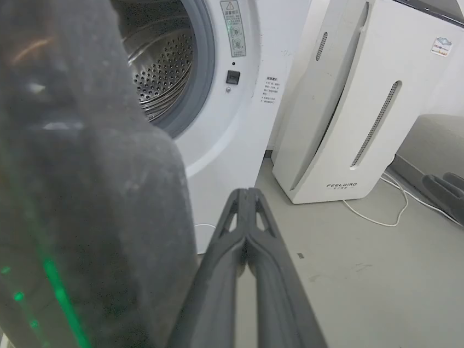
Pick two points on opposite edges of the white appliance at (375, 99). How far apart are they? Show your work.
True size ≈ 39.0 cm
Edges: (305, 69), (416, 117)
Apparent size = √((416 − 305)² + (117 − 69)²) = 121 px
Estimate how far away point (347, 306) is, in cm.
70.5
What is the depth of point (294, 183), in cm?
98.3
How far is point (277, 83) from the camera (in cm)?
47.2
